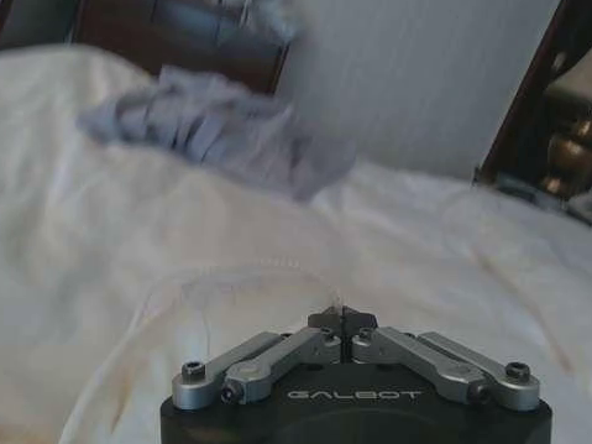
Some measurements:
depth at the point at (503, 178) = 6.9ft
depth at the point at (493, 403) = 0.4ft
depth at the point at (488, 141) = 11.1ft
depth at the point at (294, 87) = 10.7ft
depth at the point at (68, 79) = 3.4ft
